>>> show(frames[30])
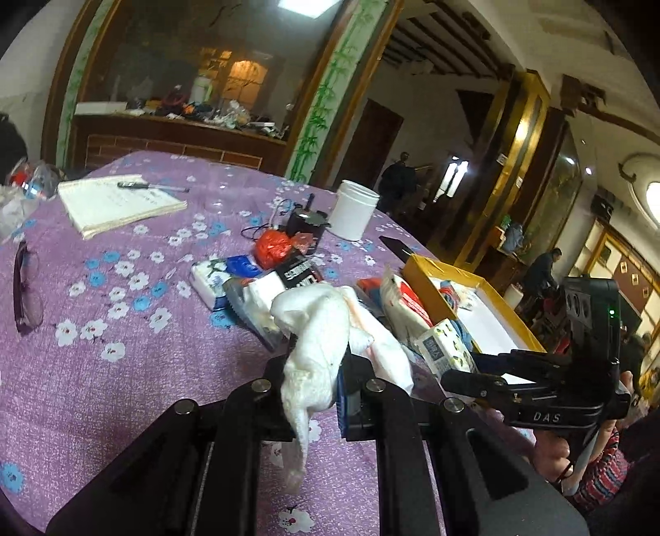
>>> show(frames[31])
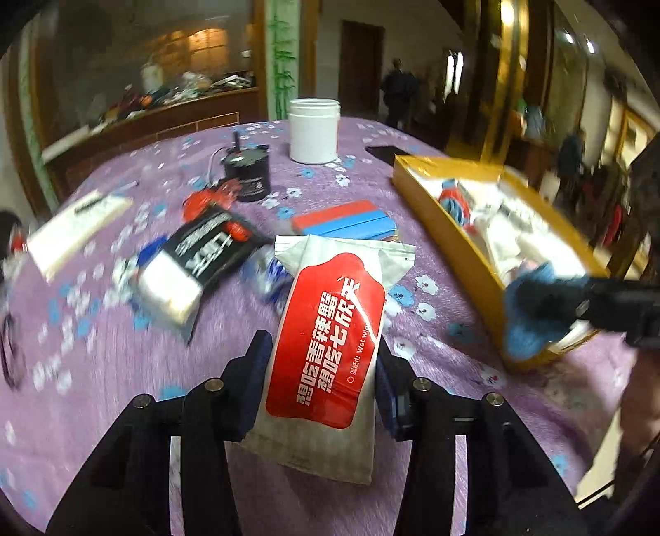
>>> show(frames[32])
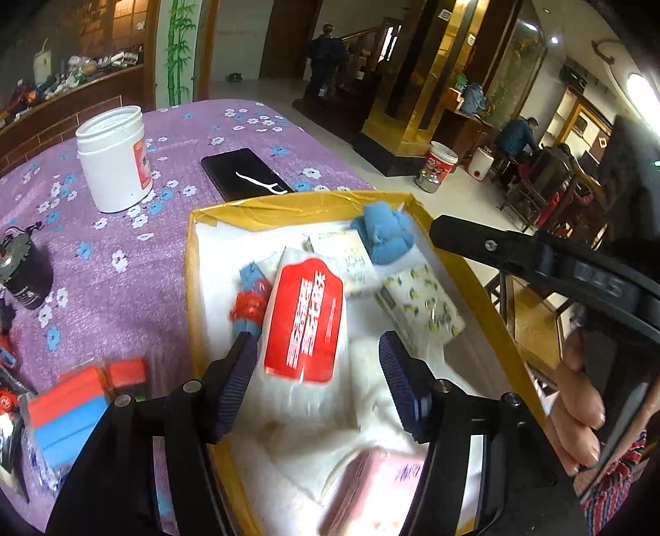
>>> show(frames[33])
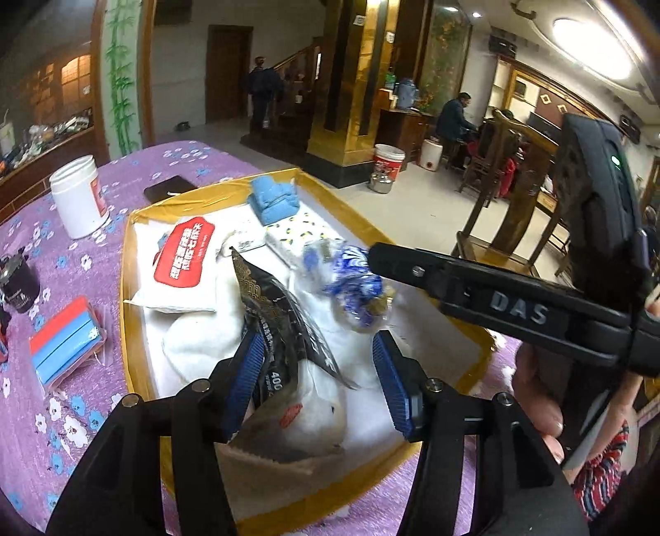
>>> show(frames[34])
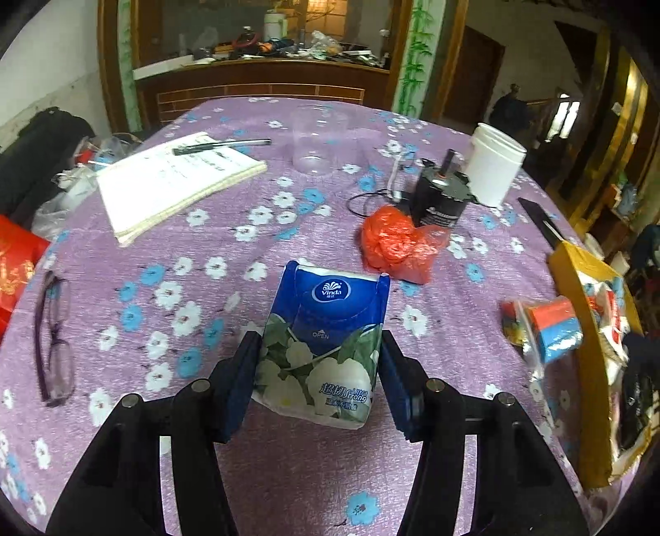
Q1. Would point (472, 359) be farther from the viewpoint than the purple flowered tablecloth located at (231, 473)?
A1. yes

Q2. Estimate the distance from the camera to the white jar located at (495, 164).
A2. It's roughly 259 mm from the lens.

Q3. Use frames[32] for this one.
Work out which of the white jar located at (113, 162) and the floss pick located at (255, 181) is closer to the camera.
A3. It looks like the white jar is nearer.

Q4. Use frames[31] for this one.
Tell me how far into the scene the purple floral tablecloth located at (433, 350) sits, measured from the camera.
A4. I'd say 157 mm.

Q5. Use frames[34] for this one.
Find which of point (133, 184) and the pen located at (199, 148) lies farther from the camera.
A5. The farther one is the pen located at (199, 148).

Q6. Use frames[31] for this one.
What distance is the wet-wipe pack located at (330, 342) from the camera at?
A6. 95 mm, roughly.

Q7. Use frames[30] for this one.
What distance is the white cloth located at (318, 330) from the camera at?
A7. Its depth is about 96 mm.

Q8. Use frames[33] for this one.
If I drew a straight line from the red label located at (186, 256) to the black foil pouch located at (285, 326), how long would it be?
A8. I get 114 mm.

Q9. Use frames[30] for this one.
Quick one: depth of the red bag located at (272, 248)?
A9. Looks like 307 mm.

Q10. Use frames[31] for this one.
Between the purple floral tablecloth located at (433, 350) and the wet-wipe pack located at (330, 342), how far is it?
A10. About 101 mm.

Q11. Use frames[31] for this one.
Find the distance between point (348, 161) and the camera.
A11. About 412 mm.

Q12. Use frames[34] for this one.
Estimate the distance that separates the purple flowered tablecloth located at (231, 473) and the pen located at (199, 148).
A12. About 373 mm.

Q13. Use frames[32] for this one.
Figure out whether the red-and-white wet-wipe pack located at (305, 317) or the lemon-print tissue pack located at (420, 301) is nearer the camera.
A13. The nearer one is the red-and-white wet-wipe pack.

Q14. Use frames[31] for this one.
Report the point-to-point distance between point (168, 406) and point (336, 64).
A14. Best guess: 5174 mm.

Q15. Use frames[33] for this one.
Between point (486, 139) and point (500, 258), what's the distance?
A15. 2299 mm or so.

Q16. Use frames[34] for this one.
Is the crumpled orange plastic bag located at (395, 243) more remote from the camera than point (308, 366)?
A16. yes

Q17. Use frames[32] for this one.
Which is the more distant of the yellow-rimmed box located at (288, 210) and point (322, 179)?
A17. Point (322, 179) is farther.

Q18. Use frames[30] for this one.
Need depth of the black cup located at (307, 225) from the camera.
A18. It's roughly 363 mm from the lens.

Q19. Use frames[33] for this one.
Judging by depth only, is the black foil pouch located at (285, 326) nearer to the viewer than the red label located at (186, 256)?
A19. yes

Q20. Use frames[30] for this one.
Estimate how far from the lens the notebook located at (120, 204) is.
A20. Close to 290 mm.

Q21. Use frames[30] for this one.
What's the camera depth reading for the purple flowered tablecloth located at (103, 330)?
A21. 145 mm.

